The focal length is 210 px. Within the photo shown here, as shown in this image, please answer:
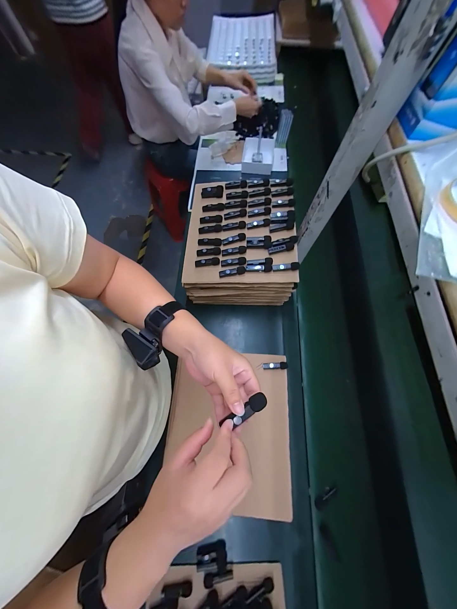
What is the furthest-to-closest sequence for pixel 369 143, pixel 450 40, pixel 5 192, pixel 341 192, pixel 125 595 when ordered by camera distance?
pixel 341 192 > pixel 369 143 > pixel 450 40 > pixel 125 595 > pixel 5 192

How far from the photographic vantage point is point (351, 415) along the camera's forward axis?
671 millimetres

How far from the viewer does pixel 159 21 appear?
73.6cm

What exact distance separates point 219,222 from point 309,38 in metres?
1.302

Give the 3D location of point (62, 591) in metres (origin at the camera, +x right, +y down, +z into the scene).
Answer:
(-0.177, 0.307, 0.221)

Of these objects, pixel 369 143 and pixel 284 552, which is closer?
pixel 369 143

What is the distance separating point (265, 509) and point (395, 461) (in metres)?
0.414

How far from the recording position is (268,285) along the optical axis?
531 mm

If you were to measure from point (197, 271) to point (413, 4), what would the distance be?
1.598 ft

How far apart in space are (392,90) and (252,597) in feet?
2.987

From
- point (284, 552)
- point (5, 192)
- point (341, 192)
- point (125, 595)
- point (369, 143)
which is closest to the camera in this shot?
point (5, 192)

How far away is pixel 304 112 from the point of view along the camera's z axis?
1.106 metres

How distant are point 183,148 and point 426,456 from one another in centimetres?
150.1

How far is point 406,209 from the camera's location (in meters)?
0.268

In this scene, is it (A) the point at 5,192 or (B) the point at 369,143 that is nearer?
(A) the point at 5,192

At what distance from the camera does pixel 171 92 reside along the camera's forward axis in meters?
0.742

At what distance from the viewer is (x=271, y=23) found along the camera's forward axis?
1134mm

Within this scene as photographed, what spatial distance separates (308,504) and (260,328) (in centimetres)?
45.0

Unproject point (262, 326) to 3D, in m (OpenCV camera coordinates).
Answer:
(0.108, 0.072, 0.663)

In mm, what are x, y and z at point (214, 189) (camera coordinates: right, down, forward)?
(-42, -345, 620)

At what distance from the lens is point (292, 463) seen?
1.781 feet

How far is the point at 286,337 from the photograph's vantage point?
64.4cm

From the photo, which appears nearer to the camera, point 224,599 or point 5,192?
point 5,192
